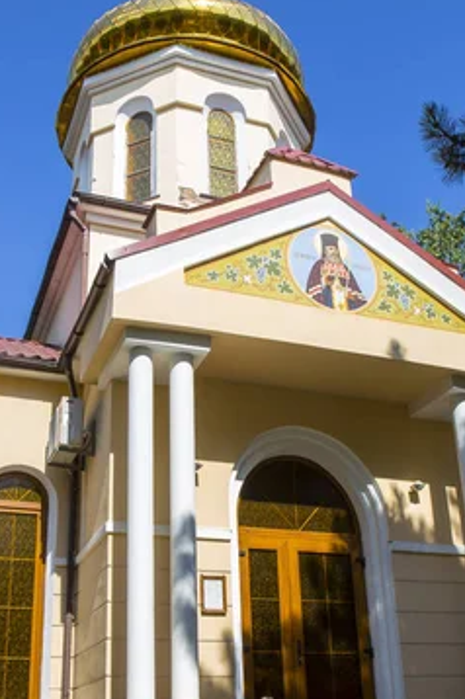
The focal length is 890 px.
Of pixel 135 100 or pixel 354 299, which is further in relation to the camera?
pixel 135 100

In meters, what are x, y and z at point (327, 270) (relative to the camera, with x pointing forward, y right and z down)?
(9.19, 0.97, -0.81)

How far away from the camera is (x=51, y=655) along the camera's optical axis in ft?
28.7

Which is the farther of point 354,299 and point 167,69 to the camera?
point 167,69

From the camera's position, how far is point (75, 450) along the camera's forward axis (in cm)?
927

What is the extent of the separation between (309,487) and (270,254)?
8.73ft

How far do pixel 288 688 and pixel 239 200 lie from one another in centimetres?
532

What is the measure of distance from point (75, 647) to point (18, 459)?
209 centimetres

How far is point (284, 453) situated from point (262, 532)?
0.91 meters

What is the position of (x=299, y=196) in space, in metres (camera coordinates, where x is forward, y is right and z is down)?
(9.36, 0.70, -1.59)

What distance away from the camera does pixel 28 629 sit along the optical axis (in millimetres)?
8954

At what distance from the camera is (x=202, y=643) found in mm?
8222

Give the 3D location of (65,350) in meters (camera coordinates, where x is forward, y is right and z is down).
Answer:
(9.79, -1.84, 0.01)

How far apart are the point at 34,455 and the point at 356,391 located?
365 centimetres

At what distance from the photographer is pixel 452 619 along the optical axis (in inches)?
372

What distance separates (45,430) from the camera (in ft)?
32.2

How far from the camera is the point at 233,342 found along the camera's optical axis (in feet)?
28.2

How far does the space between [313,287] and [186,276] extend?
1.38 metres

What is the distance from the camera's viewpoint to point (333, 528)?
9.71 metres

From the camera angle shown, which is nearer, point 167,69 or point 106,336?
point 106,336

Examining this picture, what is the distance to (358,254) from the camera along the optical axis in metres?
9.45
